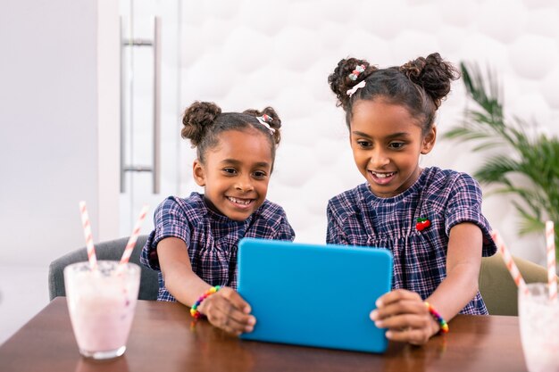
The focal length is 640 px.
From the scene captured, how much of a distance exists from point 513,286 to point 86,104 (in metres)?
1.72

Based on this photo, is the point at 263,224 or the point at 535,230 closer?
the point at 263,224

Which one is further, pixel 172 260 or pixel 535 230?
pixel 535 230

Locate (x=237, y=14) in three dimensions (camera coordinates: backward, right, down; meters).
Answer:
(-3.49, -0.23, -0.94)

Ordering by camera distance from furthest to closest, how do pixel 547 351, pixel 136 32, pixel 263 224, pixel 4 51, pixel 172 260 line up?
pixel 136 32, pixel 4 51, pixel 263 224, pixel 172 260, pixel 547 351

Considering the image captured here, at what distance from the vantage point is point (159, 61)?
267 centimetres

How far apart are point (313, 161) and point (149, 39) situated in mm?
1180

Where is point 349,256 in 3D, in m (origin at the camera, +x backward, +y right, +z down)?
(-0.92, 0.10, 0.10)

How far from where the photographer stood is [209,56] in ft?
11.4

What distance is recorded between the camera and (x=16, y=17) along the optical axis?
8.21ft

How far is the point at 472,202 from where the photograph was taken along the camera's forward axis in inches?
57.9

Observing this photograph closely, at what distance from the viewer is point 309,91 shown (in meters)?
3.47

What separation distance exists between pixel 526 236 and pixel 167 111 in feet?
6.75

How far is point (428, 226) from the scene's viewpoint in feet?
5.24

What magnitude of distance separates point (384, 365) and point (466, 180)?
2.54 ft

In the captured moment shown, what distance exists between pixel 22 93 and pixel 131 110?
47cm

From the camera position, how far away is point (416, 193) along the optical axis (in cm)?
165

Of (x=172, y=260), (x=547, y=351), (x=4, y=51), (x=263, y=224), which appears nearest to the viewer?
(x=547, y=351)

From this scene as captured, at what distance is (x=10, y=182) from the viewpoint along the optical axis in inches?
99.8

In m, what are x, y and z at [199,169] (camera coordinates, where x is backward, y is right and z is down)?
(-1.74, -0.22, -0.05)

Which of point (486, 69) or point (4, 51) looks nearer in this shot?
point (4, 51)

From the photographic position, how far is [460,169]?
3428 millimetres

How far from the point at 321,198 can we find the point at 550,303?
8.88ft
